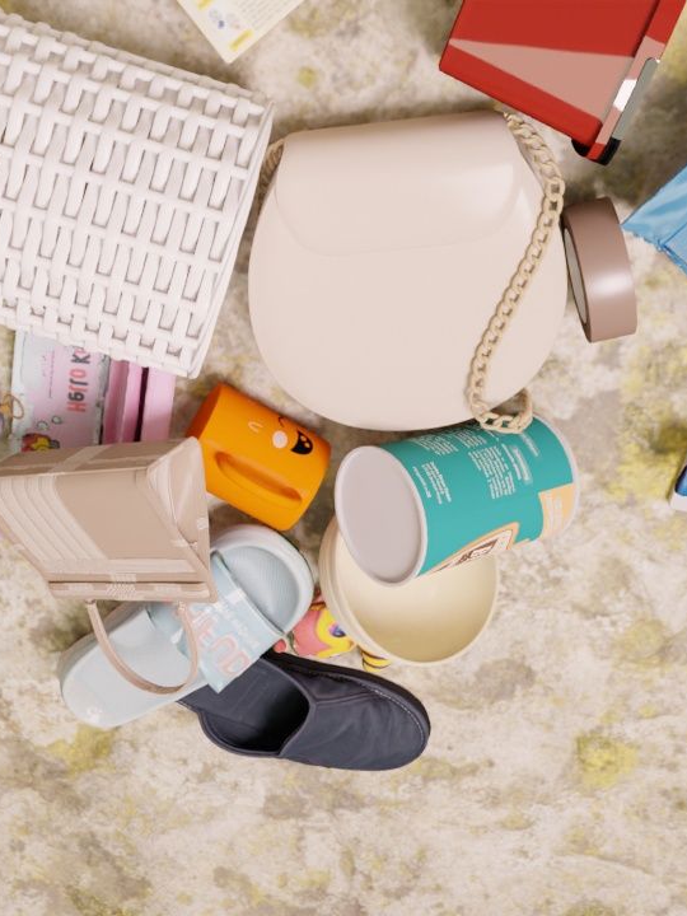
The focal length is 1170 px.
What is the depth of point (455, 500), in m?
0.788
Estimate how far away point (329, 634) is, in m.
0.961
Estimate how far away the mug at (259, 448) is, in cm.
86.8
